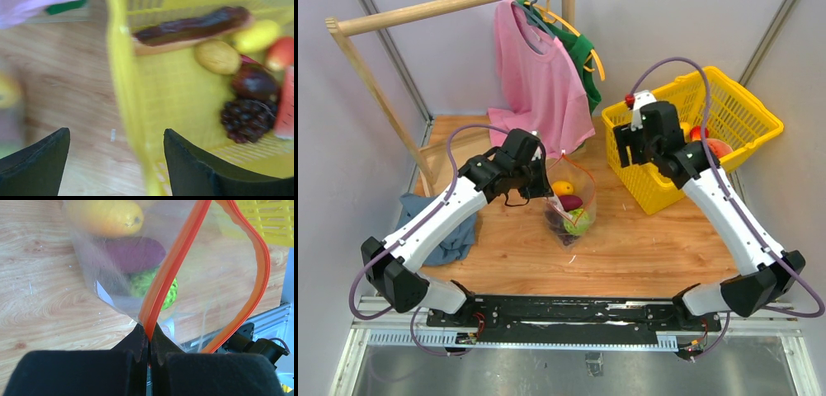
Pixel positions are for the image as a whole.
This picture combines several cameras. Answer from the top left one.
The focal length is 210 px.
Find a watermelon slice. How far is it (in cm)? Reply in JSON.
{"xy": [290, 102], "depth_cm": 42.1}
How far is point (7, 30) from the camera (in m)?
0.419
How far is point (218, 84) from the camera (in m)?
0.458
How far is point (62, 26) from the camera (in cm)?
43.3
